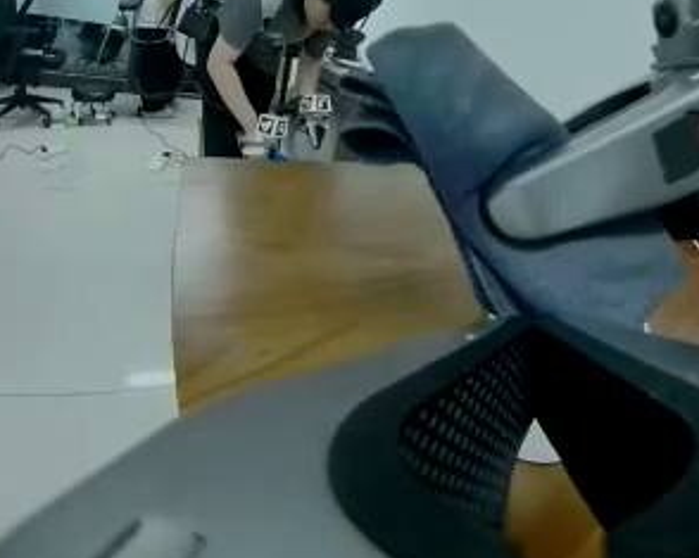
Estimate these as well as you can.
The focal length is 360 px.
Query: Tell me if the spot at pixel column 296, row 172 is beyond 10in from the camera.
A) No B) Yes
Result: B)
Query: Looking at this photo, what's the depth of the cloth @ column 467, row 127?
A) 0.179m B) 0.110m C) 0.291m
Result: B)
